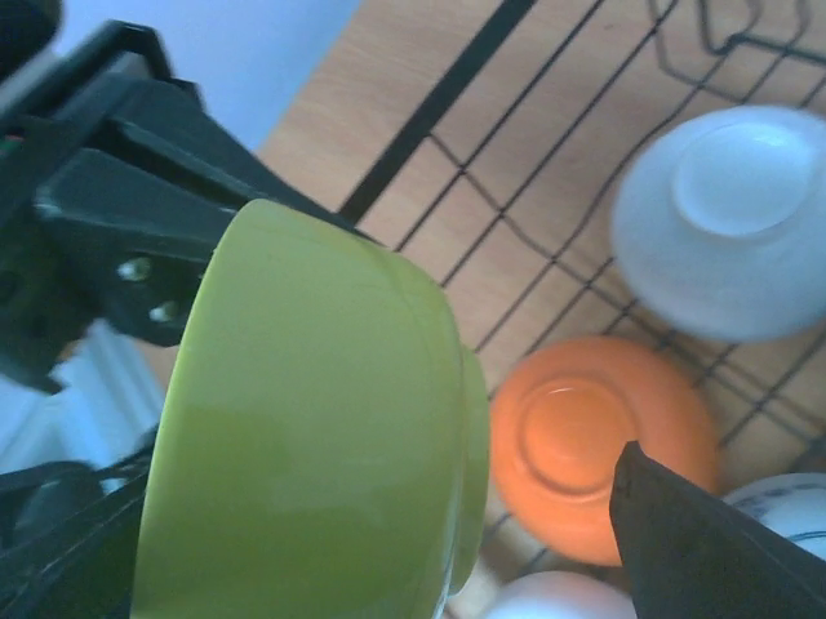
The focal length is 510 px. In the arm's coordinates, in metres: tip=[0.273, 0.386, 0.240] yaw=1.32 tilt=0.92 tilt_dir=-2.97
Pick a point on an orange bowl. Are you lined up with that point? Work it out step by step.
Orange bowl: pixel (586, 396)
Where the gripper would land if it went straight down: (412, 485)
Offset right in the image ≈ 0.008 m
Offset up in the image ≈ 0.041 m
Image right, in the arm's axes = (cos(yaw), sin(yaw)) = (cos(1.32), sin(1.32)) = (0.248, 0.969)
Image up, in the arm's axes = (-sin(yaw), cos(yaw)) = (-0.969, 0.248)
Move = offset right × image right + offset up × image up = 0.008 × (0.248, 0.969) + 0.041 × (-0.969, 0.248) = (-0.038, 0.018) m
Target = tip + move = (0.273, 0.386) + (-0.038, 0.018) = (0.235, 0.404) m
Length of the move = √((-0.038)² + 0.018²) = 0.042 m
Lined up (within 0.02 m)? 0.042 ≥ 0.02, so no
